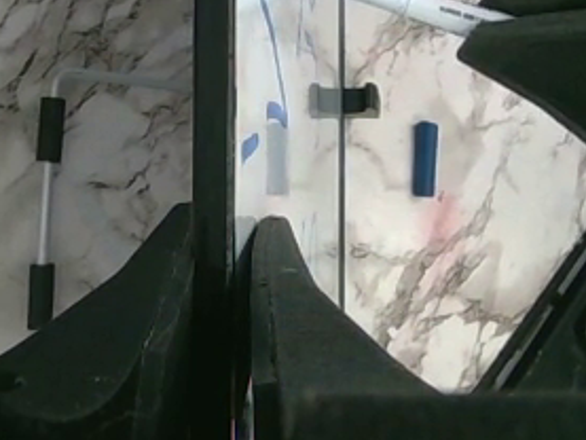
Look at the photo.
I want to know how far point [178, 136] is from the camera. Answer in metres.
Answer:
It's about 0.376 m away.
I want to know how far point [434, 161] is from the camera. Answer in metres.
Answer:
It's about 0.474 m away.
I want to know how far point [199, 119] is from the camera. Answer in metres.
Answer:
It's about 0.115 m away.
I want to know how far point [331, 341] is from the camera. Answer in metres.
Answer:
It's about 0.091 m away.
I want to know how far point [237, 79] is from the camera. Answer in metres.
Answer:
It's about 0.119 m away.
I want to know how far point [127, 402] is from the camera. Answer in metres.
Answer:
It's about 0.074 m away.
